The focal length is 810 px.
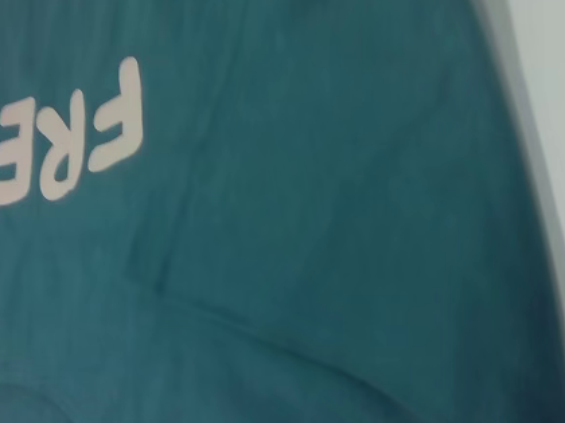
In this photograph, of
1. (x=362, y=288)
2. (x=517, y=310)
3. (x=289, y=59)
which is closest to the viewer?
(x=517, y=310)

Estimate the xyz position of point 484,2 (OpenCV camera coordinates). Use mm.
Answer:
(63, -65, 256)

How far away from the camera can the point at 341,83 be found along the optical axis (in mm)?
275

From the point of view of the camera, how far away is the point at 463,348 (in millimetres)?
230

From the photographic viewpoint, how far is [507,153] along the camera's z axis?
0.775 ft

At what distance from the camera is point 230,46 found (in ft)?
1.03

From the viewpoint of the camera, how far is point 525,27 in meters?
0.24

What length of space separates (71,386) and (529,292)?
7.63 inches

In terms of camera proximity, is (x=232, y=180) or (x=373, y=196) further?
(x=232, y=180)

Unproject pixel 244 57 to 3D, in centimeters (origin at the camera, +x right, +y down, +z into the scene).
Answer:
(-1.5, -5.9, 30.9)

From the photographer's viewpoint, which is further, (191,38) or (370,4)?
(191,38)

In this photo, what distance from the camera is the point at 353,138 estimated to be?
268mm

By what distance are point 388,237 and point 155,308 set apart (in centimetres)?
10.5

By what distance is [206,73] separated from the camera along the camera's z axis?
32.2 cm

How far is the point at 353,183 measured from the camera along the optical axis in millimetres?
264

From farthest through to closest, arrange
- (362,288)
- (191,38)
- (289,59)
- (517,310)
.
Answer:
(191,38) → (289,59) → (362,288) → (517,310)

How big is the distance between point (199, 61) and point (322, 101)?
0.230 feet

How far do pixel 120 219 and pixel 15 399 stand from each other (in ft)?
0.31

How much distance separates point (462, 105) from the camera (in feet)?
0.81

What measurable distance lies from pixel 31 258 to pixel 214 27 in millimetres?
138

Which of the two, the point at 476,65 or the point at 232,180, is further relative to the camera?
the point at 232,180

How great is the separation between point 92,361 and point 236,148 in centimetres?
10.6

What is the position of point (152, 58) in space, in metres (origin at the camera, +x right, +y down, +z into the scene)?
(-0.056, -0.066, 0.348)
